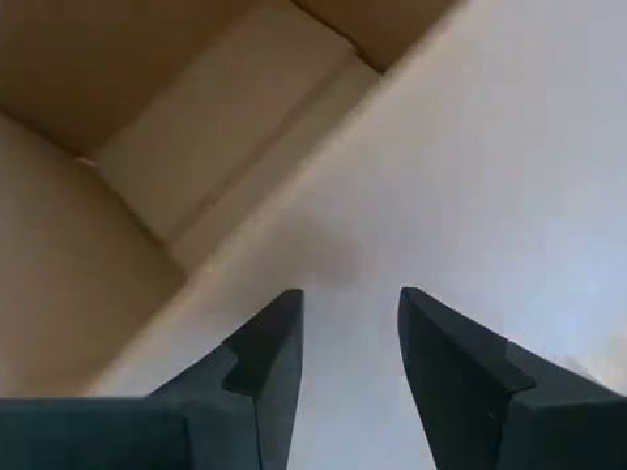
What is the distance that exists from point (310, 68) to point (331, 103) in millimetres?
40

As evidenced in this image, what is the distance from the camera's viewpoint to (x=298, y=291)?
0.100m

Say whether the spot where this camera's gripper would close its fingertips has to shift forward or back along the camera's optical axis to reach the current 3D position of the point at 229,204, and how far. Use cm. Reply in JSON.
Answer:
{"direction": "forward", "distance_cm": 27.3}

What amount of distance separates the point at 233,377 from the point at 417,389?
0.047 meters

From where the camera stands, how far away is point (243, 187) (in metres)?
0.384

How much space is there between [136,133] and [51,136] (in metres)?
0.072

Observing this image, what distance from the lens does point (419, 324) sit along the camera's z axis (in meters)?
0.088

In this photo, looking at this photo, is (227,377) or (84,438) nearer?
(84,438)

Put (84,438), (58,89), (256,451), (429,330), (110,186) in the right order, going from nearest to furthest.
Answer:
(84,438) → (256,451) → (429,330) → (58,89) → (110,186)

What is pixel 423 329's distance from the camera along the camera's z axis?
0.086 metres

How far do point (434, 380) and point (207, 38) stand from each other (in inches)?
15.54

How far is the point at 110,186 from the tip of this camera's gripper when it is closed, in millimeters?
356

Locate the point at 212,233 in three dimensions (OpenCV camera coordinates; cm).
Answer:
(-9.1, -0.2, 38.0)

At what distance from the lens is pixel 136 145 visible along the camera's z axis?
40.1cm

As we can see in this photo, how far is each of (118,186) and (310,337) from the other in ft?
1.130

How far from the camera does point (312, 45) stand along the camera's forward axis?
39.6 cm

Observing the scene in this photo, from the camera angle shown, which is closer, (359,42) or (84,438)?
(84,438)

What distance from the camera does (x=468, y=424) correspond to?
6.9cm

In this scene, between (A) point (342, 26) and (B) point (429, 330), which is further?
(A) point (342, 26)

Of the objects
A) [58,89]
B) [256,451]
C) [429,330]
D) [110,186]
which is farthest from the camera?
[110,186]

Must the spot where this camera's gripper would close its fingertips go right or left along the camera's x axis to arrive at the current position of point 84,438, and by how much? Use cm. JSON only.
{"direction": "left", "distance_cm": 2.9}

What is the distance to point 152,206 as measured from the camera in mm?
388

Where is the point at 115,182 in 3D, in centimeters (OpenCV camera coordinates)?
(-18.5, -5.0, 39.6)

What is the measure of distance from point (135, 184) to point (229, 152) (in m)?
0.093

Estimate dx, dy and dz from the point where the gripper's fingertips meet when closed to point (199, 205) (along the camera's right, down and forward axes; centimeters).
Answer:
(-11.4, -4.6, 27.6)

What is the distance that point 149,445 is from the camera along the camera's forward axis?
35 mm

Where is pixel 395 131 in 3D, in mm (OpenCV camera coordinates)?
(20, -25, 103)
